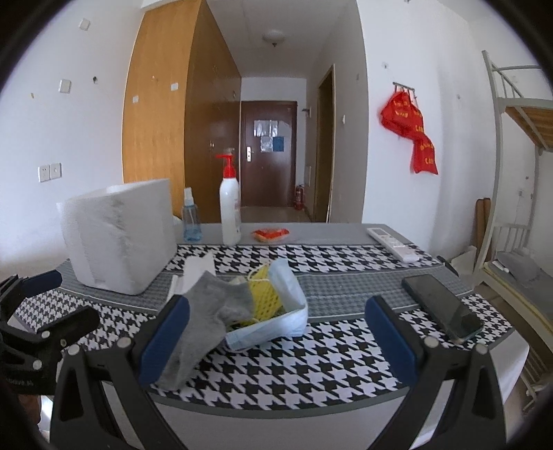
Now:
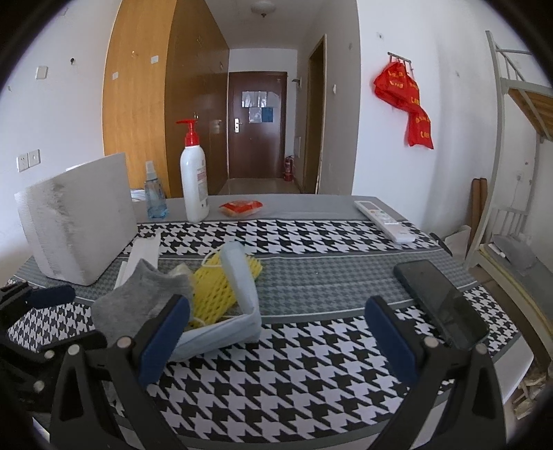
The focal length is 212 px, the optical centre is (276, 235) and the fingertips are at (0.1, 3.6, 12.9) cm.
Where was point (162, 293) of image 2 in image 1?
[228, 297]
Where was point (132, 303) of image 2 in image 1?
[199, 306]
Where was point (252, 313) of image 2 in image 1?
[303, 309]
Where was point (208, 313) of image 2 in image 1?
[261, 315]
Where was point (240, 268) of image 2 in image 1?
[289, 278]
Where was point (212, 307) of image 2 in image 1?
[263, 311]
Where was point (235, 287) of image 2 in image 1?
[285, 292]
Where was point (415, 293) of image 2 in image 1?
[420, 299]
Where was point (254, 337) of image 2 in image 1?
[300, 330]
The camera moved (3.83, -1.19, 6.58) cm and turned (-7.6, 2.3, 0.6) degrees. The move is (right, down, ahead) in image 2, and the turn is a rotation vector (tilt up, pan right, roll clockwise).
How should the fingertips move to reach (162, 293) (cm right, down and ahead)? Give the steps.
In image 1: (228, 297)
Lens distortion: too large to triangulate
Estimated depth ≈ 16.1 cm
Right of the camera ≈ -9.9 cm
Down from the camera ≈ 5.0 cm
From the fingertips = (right, down, depth) - fingertips = (-9.9, 5.0, 16.1) - (0.1, 3.6, 12.9) = (-10.0, 1.4, 3.2) cm
Between the fingers? no
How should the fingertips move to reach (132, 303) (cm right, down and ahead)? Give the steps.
In image 1: (199, 306)
Lens distortion: too large to triangulate
Estimated depth ≈ 14.9 cm
Right of the camera ≈ -12.8 cm
Down from the camera ≈ 6.0 cm
From the fingertips = (right, down, depth) - fingertips = (-12.8, 6.0, 14.9) - (0.1, 3.6, 12.9) = (-12.9, 2.4, 2.0) cm
Between the fingers? no
